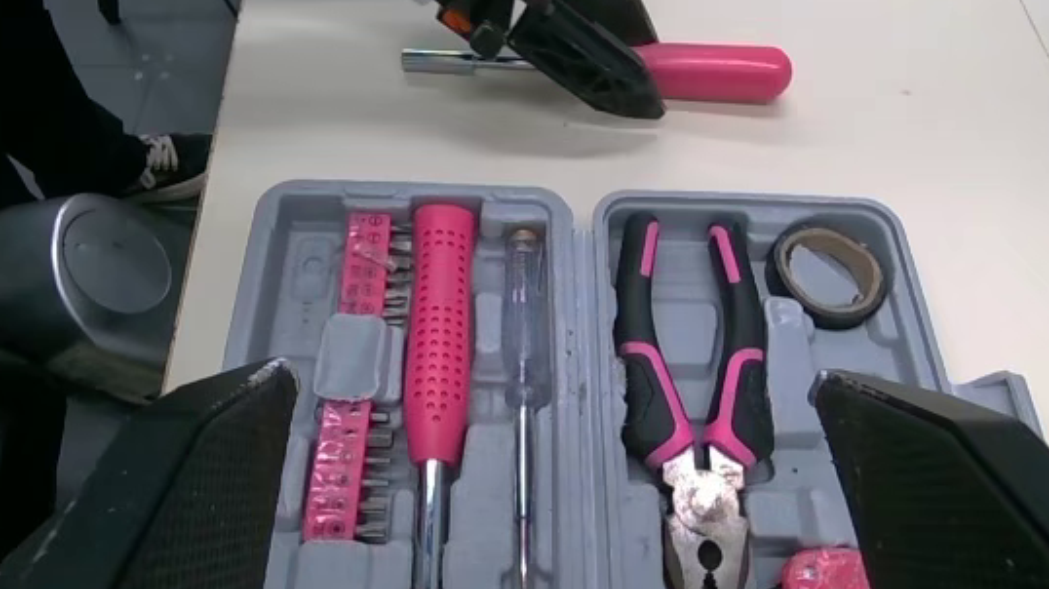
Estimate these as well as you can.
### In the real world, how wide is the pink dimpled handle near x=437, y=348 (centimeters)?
2.1cm

